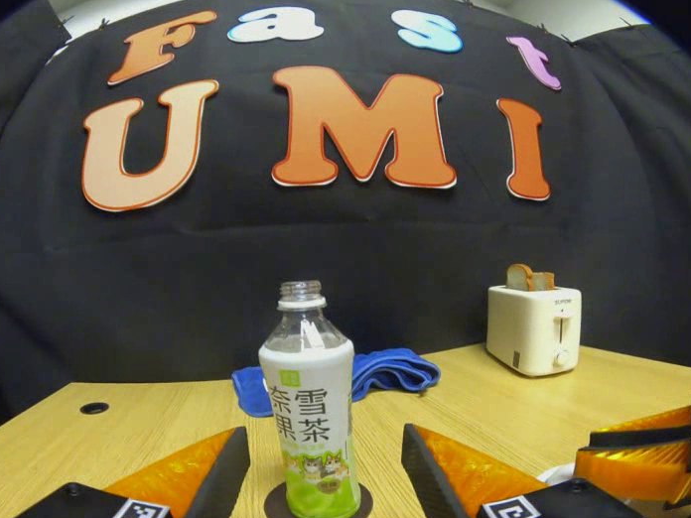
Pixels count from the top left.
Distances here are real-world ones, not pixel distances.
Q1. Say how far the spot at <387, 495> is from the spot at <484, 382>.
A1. 309 millimetres

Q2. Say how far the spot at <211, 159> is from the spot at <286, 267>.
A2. 259 millimetres

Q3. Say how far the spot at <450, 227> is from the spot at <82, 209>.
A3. 733 millimetres

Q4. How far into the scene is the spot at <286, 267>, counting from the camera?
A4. 542 millimetres

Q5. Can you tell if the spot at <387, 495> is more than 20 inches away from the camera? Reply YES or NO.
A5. NO

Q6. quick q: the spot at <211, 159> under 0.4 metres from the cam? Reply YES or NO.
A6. NO

